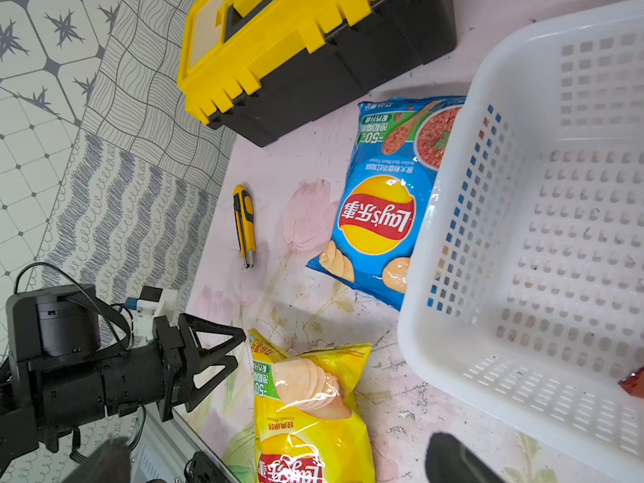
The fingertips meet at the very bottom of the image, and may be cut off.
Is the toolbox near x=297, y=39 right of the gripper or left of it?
Confirmed: right.
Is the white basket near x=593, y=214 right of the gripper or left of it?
Confirmed: right.
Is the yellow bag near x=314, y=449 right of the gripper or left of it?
Confirmed: right.
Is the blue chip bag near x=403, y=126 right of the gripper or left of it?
Confirmed: right.
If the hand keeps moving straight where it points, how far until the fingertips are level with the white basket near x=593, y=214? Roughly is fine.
Close to 21 cm.
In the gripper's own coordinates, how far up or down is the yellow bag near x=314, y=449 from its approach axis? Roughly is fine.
The gripper's vertical error to the yellow bag near x=314, y=449, expressed in its own frame, is 23 cm down.
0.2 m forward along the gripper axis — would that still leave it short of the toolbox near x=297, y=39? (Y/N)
Y.
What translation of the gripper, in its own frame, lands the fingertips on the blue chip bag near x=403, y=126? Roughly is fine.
It's 13 cm to the right, 5 cm up and 30 cm forward.
